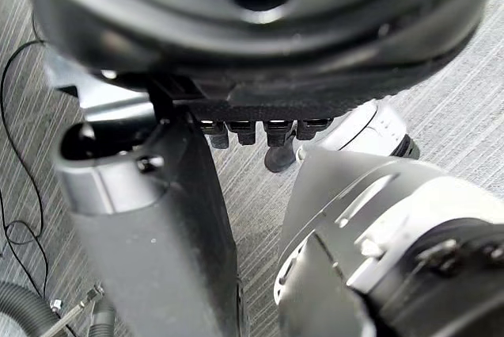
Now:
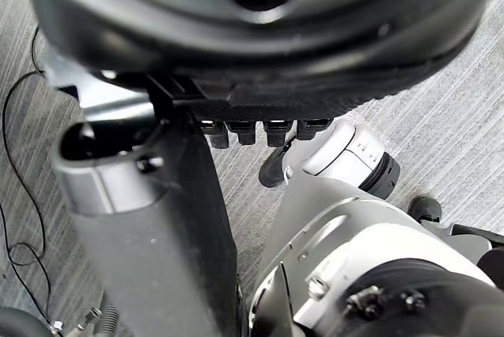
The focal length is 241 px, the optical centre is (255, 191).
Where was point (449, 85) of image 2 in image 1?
[465, 73]
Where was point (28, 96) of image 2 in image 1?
[27, 67]
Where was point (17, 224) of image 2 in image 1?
[15, 202]
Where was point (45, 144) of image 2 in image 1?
[44, 119]
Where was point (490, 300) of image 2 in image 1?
out of view
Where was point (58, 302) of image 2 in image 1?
[56, 282]
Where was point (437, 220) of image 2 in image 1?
hidden
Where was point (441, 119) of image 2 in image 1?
[454, 108]
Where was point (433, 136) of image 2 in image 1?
[446, 126]
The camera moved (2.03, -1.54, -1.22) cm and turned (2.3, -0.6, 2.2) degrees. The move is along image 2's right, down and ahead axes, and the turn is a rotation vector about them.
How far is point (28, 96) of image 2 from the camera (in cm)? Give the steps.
Same point in image 1: (27, 67)
Lens distortion: small
With the camera's turn undone = (27, 67) rotated by (-2.3, 0.6, -2.2) degrees = (32, 89)
Disparity in y = 89 - 96 = -7 px, too small to triangulate
Depth by eye ≈ 73.3 cm
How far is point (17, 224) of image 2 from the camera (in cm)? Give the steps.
Same point in image 1: (15, 202)
Lens distortion: small
With the camera's turn undone = (15, 202) rotated by (-2.3, 0.6, -2.2) degrees = (20, 221)
Disparity in x = 20 - 17 = 3 px, too small to triangulate
Depth by eye ≈ 82.8 cm
